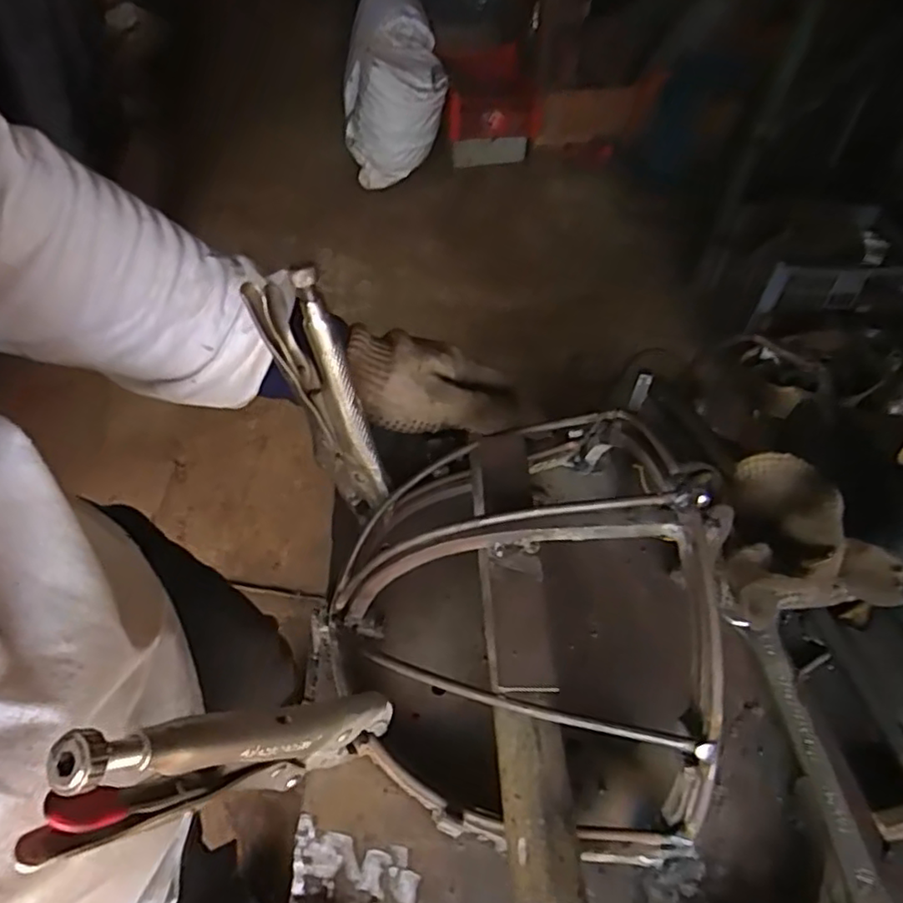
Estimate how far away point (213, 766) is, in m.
0.24
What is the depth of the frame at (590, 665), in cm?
32.0
